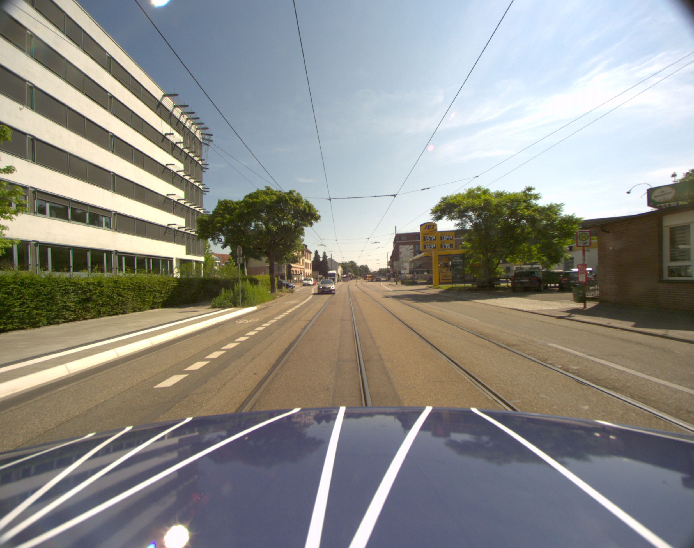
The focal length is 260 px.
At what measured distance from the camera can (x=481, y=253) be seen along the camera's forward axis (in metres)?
27.4

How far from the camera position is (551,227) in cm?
2084

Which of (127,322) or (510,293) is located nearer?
(127,322)

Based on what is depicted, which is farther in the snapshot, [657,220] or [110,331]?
[657,220]

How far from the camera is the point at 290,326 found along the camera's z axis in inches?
352

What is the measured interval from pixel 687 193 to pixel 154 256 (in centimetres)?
3282

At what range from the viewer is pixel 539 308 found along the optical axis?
1191 centimetres

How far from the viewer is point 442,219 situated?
23091mm

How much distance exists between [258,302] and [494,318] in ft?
41.3

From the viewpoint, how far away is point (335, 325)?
9.09 meters

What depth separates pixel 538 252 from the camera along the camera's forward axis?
2312cm

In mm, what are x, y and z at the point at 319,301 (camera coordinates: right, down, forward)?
(-1942, 1953, 17876)

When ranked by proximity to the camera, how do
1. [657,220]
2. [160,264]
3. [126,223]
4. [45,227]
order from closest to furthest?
[657,220] < [45,227] < [126,223] < [160,264]

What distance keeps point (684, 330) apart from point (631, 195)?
18.4ft

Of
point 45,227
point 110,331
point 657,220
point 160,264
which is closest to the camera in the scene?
point 110,331

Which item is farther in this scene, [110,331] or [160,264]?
[160,264]

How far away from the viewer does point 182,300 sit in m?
15.6

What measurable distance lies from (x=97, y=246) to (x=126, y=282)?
10599 mm

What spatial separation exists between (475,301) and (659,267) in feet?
24.6

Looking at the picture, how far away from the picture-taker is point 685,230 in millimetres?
8716

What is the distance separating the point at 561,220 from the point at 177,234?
35903mm

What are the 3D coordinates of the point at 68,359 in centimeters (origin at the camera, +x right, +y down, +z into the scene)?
(-609, 188, 544)

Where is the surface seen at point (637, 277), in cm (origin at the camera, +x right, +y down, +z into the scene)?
(1087, 16, 974)
